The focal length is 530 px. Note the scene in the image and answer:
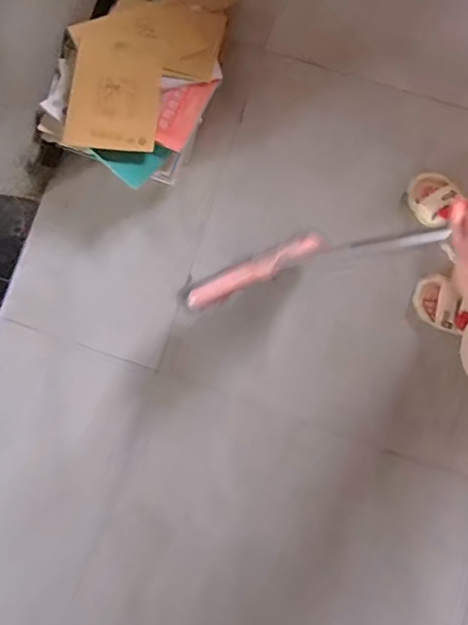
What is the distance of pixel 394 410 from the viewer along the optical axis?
4.043ft

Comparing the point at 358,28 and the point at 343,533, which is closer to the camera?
the point at 358,28

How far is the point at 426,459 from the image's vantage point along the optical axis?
1235mm

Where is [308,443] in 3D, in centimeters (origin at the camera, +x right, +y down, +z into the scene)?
(17.1, 25.0, 121.0)

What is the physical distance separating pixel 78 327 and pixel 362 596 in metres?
0.821

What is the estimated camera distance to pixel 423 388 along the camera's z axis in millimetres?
1231

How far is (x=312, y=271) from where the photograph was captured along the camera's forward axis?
1.189m

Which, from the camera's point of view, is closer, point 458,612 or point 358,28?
point 358,28

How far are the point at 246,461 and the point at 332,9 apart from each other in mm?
1043

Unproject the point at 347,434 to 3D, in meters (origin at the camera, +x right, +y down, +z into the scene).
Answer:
(0.258, 0.238, 1.217)

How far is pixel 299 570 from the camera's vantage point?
4.084ft

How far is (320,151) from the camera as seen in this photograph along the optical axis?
49.25 inches

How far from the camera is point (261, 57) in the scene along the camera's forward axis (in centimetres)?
111.4

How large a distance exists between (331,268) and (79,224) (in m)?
0.664

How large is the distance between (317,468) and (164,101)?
33.11 inches

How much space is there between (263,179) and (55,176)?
1.647 feet

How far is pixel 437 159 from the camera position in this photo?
121.4 centimetres

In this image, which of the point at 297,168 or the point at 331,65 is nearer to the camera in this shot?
the point at 331,65

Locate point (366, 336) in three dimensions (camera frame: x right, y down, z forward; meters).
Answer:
(0.308, 0.040, 1.211)

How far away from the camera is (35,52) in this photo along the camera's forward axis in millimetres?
1068

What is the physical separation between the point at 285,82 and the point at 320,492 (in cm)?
89.6
